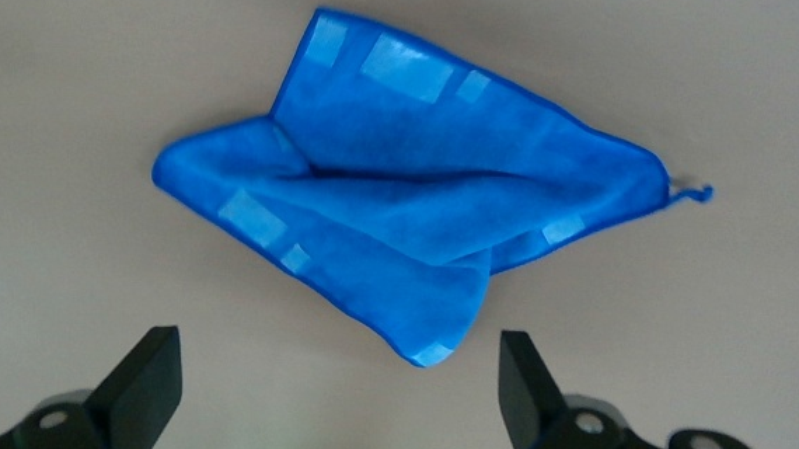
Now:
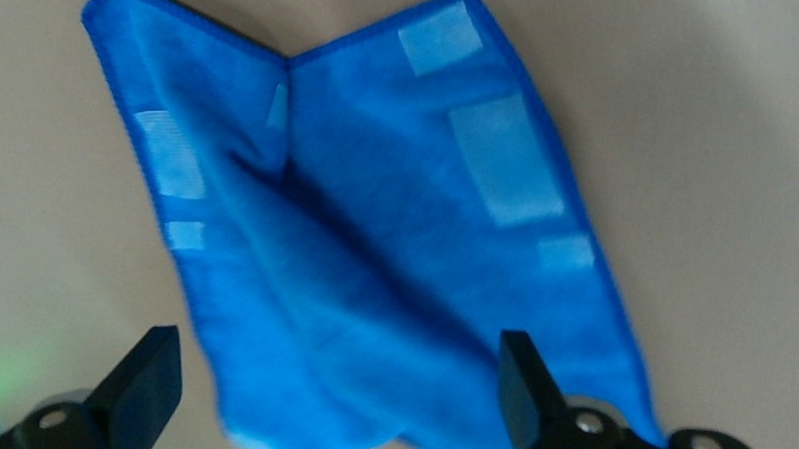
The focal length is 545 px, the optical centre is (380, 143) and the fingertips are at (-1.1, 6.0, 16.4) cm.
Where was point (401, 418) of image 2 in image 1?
[478, 247]
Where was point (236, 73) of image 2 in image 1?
[249, 141]
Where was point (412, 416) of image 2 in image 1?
[480, 237]
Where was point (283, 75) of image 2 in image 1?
[271, 122]
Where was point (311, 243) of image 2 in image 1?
[350, 187]
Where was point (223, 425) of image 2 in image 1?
[409, 363]
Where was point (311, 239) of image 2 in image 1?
[349, 186]
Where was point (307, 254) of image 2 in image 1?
[351, 195]
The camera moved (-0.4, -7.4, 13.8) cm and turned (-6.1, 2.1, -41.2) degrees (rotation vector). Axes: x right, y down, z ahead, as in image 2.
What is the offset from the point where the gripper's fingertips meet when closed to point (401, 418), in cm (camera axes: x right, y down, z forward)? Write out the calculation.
Match in image 1: (478, 247)
Lens distortion: small
Without the rotation = (478, 247) rotated by (6.1, -2.1, 41.2) degrees = (387, 223)
Shift in y = 223 - 418 = -195 px
Pixels from centre = 223 - 143 = 80 px
Depth = (focal length × move down - pixels from centre × move ahead) / shift = (545 × (-7.4) - 80 × 13.8) / (-195) = (-4033 - 1104) / (-195) = -5137 / (-195) = 26.3 cm
Right of the camera = (x - centre x) × depth / focal length = (401 - 380) × 26.3 / 545 = 1.0 cm
Down from the camera = (y - centre y) × depth / focal length = (418 - 143) × 26.3 / 545 = 13.3 cm
From the fingertips = (right, down, depth) - fingertips = (1.0, 13.3, 26.3) - (-1.1, 6.0, 16.4) = (2.1, 7.3, 9.9) cm
Would the fingertips close on that exact spot? no
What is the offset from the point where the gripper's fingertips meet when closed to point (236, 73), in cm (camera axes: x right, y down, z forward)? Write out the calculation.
Match in image 1: (249, 141)
Lens distortion: small
Without the rotation = (249, 141) rotated by (6.1, -2.1, 41.2) degrees = (282, -8)
Shift in y = -8 - 73 = -81 px
Pixels from centre = -8 - 143 = -151 px
Depth = (focal length × move down - pixels from centre × move ahead) / shift = (545 × (-7.4) - (-151) × 13.8) / (-81) = (-4033 - (-2083.8)) / (-81) = -1949.2 / (-81) = 24.1 cm
Right of the camera = (x - centre x) × depth / focal length = (236 - 380) × 24.1 / 545 = -6.4 cm
Down from the camera = (y - centre y) × depth / focal length = (73 - 143) × 24.1 / 545 = -3.1 cm
From the fingertips = (right, down, depth) - fingertips = (-6.4, -3.1, 24.1) - (-1.1, 6.0, 16.4) = (-5.3, -9.1, 7.7) cm
Would the fingertips close on that exact spot? no
